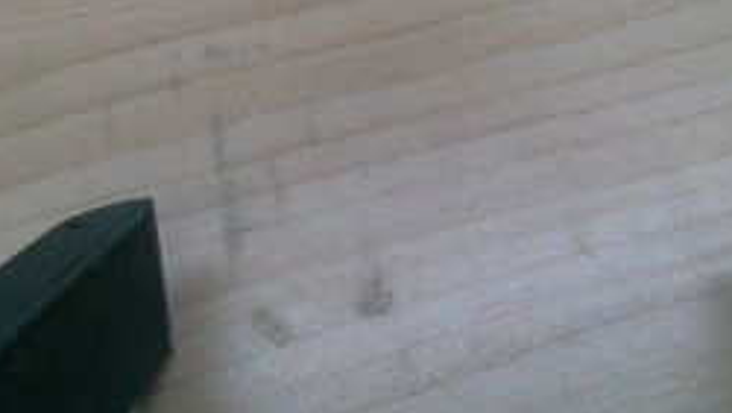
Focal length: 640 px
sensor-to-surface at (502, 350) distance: 10.0 centimeters.
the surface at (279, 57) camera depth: 12.3 centimeters.
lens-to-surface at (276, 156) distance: 11.5 centimeters.
